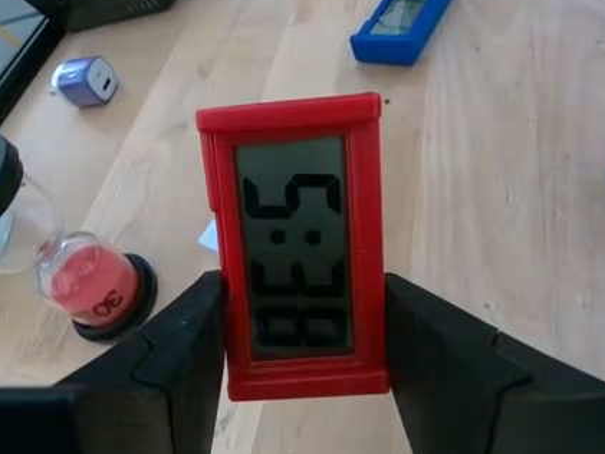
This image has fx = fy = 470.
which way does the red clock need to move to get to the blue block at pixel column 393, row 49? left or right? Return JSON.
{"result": "right"}
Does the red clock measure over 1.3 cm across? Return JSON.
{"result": true}
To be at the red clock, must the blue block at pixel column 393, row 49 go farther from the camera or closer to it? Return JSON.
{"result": "closer"}
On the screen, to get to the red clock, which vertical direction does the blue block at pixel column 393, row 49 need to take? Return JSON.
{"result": "down"}
